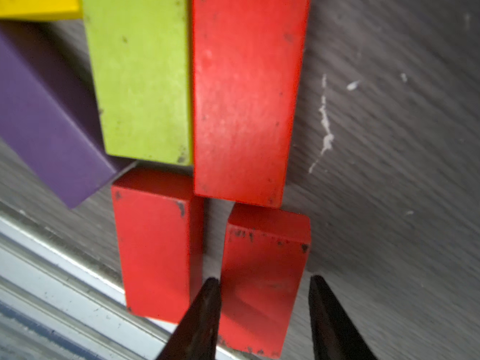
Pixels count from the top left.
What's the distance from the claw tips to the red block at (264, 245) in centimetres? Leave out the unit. 2.3
